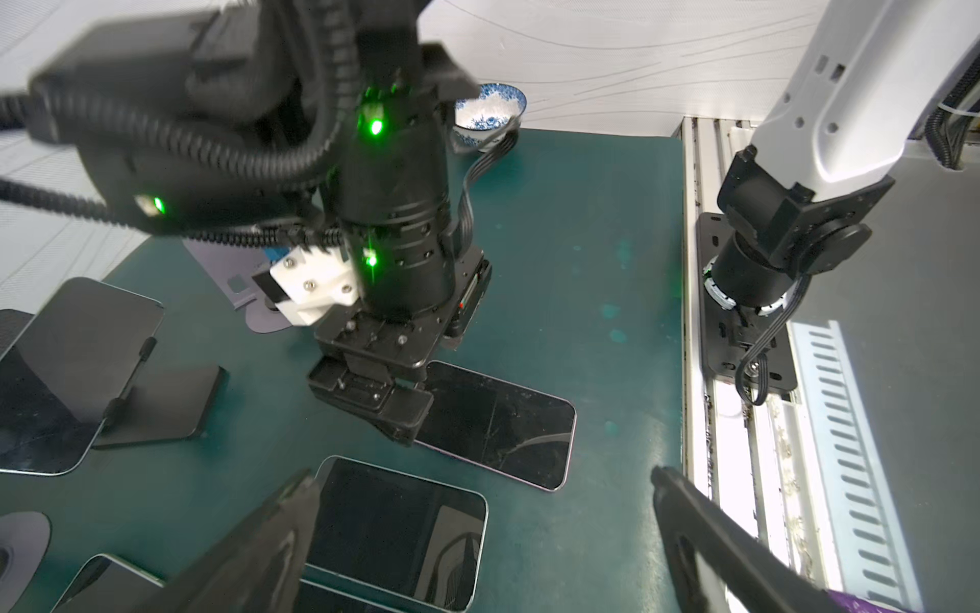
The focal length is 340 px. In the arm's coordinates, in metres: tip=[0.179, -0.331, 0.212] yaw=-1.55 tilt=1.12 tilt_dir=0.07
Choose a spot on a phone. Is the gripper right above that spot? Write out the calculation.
Phone: pixel (498, 424)
Going straight down, the gripper lands at: (510, 544)
Gap right in the image ≈ -0.005 m
Gap up in the image ≈ 0.082 m
Image right, in the arm's axes = (cos(yaw), sin(yaw)) = (cos(-1.55), sin(-1.55)) = (0.021, -1.000)
Image up, in the arm's axes = (-sin(yaw), cos(yaw)) = (1.000, 0.021)
Move = gap right * image right + gap up * image up = -0.005 * (0.021, -1.000) + 0.082 * (1.000, 0.021) = (0.082, 0.007) m
New position = tip + move = (0.179, -0.331) + (0.082, 0.007) = (0.261, -0.324) m
Distance to move = sqrt(0.082^2 + 0.007^2) = 0.082 m
Lined up (within 0.02 m)? 0.082 >= 0.02, so no
